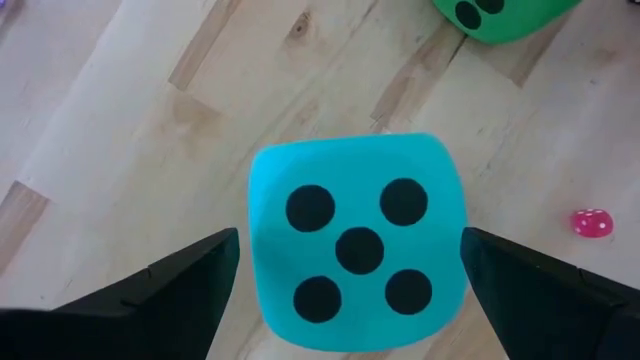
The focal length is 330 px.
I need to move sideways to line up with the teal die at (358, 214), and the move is 2 mm right.
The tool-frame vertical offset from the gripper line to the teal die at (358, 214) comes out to 8 mm up.
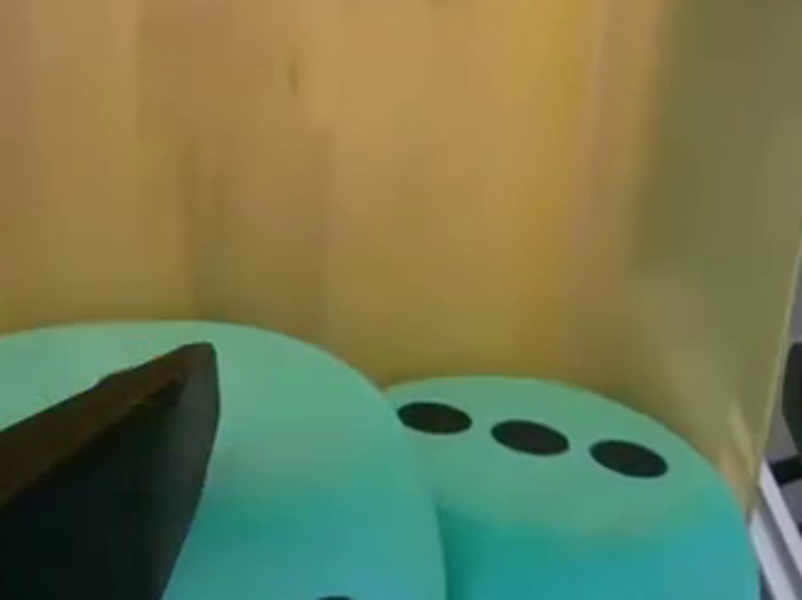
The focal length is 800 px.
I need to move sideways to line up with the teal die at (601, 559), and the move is 20 mm right.
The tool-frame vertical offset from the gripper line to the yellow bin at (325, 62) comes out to 30 mm up.
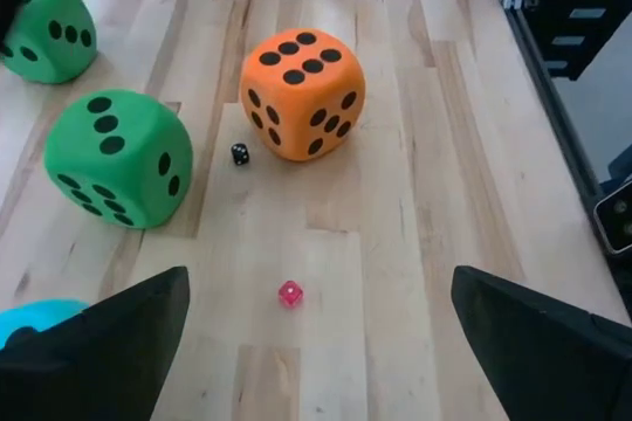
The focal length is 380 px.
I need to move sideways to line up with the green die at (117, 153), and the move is 124 mm left.
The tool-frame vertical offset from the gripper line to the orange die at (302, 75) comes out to 56 mm up.
